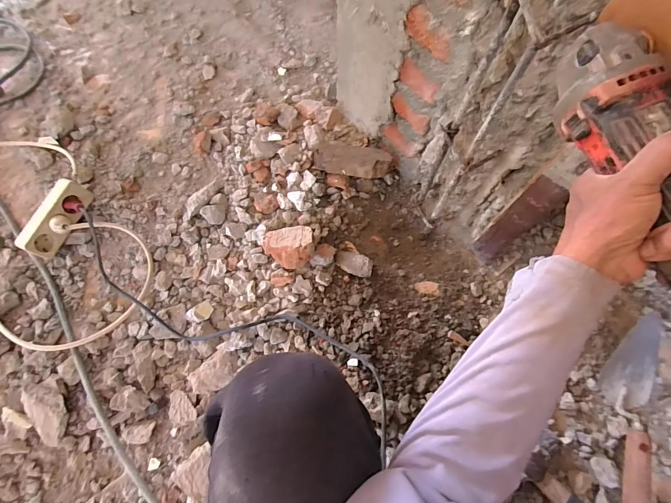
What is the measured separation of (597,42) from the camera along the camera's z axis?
0.982 ft

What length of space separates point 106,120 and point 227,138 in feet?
0.992

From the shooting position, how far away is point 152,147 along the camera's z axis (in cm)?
77.6

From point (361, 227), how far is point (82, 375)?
22.98 inches

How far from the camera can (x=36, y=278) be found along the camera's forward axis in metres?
0.648

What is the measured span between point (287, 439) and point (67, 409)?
54.7 cm

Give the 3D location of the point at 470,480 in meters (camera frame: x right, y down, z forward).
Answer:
(0.099, 0.171, 0.262)

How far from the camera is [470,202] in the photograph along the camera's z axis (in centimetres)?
63.3

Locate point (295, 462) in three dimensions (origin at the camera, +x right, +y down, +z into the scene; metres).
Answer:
(-0.028, 0.143, 0.231)

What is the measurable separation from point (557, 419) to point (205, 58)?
108.9 cm

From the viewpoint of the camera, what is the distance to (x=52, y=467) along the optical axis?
54.5cm

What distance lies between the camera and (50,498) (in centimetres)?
52.9

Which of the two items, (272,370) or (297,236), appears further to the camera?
(297,236)

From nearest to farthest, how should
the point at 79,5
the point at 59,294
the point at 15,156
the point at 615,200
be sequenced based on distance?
the point at 615,200, the point at 59,294, the point at 15,156, the point at 79,5

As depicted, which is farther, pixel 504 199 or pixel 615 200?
pixel 504 199

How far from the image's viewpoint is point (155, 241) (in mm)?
691

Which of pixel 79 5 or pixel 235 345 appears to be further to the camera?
pixel 79 5

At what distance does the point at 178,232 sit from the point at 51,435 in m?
0.404

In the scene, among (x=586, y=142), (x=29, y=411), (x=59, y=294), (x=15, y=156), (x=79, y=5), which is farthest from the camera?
(x=79, y=5)

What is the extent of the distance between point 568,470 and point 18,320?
1.001 metres

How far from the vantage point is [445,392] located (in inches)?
11.66

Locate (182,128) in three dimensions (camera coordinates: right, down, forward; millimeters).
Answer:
(-370, -295, 810)

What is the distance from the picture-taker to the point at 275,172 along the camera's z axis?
29.23 inches
